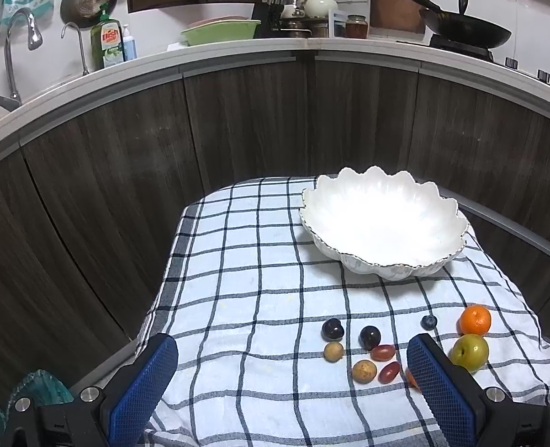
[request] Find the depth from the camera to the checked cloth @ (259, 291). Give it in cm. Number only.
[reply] 39.0
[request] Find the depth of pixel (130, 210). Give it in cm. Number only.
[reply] 61.6
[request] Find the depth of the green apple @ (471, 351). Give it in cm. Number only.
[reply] 23.3
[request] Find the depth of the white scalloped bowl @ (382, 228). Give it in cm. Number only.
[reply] 48.1
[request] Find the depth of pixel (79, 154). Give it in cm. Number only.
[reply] 47.2
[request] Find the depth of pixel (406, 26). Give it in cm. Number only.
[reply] 92.0
